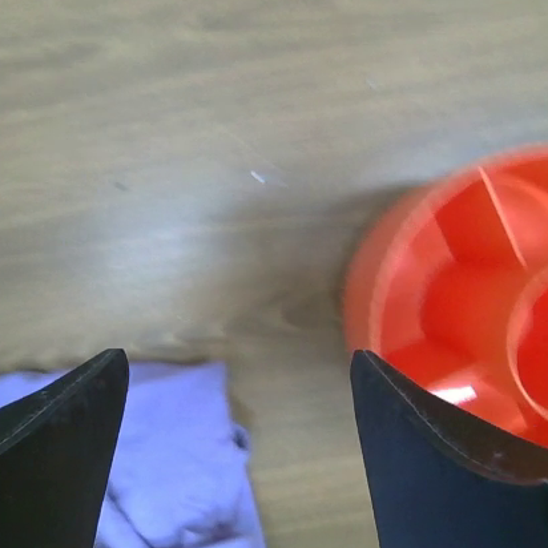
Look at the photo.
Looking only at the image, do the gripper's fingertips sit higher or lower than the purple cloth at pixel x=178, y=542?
Higher
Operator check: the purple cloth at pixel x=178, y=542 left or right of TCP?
Left
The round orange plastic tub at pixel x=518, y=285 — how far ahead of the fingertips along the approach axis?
4.5 cm
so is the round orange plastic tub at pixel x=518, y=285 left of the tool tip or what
No
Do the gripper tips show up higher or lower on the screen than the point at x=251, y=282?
Lower
